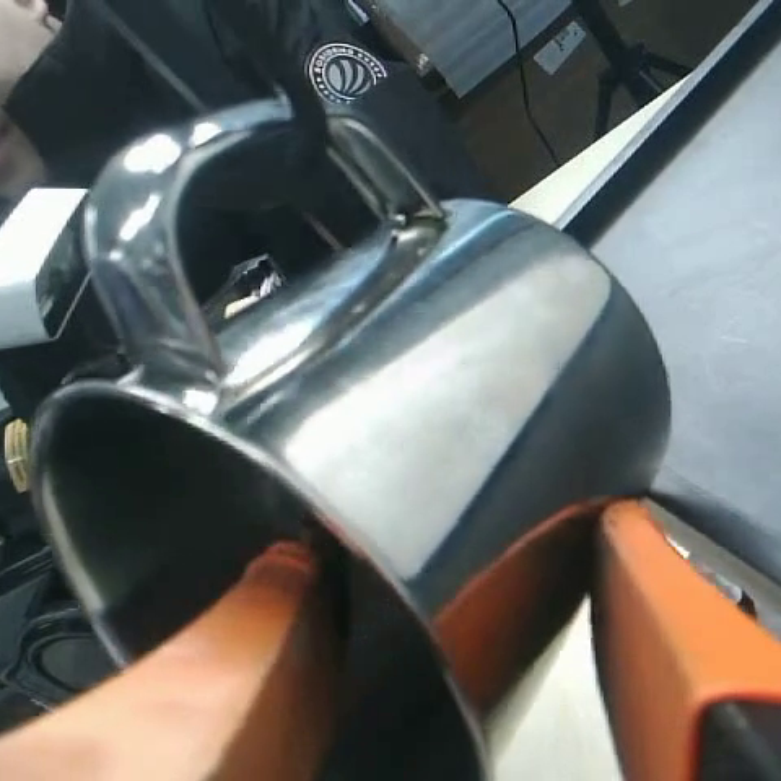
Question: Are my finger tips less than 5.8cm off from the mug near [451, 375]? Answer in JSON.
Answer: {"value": true}

